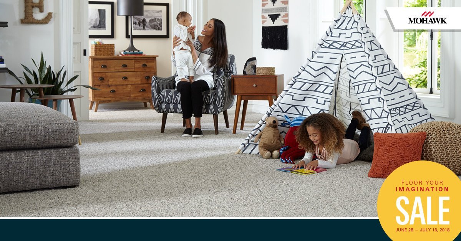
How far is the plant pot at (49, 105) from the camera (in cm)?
500.8
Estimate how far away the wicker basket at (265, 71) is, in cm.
518.4
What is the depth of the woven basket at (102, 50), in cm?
730.1
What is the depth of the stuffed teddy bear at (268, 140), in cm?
376.4
